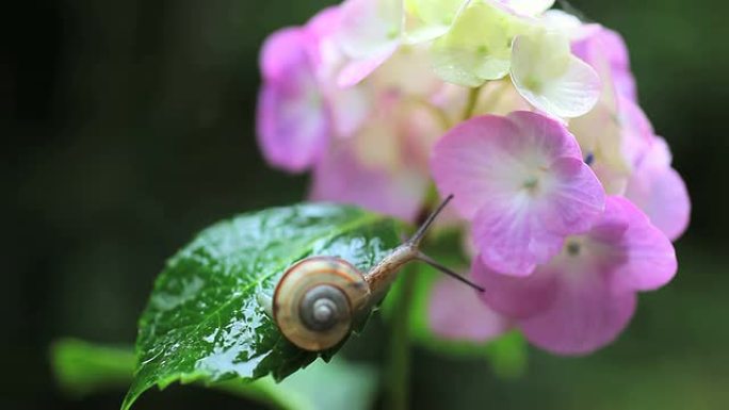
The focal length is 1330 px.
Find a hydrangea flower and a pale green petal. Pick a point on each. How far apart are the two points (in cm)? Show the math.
Hydrangea flower: at (585, 282), depth ≈ 25.3 cm
Pale green petal: at (553, 76), depth ≈ 23.6 cm
Offset in the image plane ≈ 3.9 cm
Depth offset = 25.3 - 23.6 = 1.7 cm
Total distance = sqrt(offset in the image plane^2 + depth offset^2) = sqrt(3.9^2 + 1.7^2) = 4.3 cm
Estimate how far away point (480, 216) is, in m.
0.235
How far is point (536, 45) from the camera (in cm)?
23.7
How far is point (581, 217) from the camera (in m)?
0.225
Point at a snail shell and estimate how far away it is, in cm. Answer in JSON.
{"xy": [319, 301], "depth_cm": 21.5}
